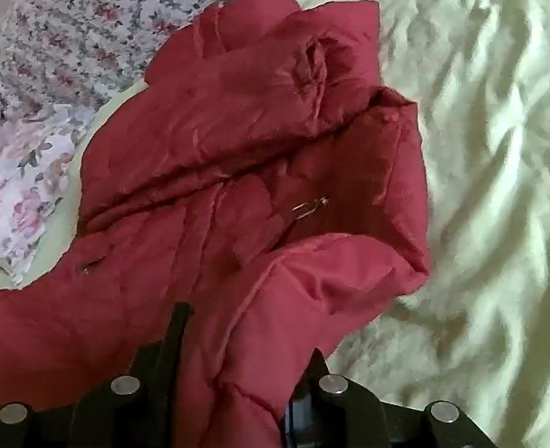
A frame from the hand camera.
Q: Depth check: is the point at 427,287 in front of the point at 75,190 from the camera's point of view? Write 1 for yes and 0 for no.
A: 1
Q: Checking: how far is the point at 276,272 from my camera right now? Answer in a sentence.
A: It's 10.6 cm away.
Q: Estimate how far from the lens the point at 224,296 is. Answer in a sentence.
A: It's 10.2 cm away.
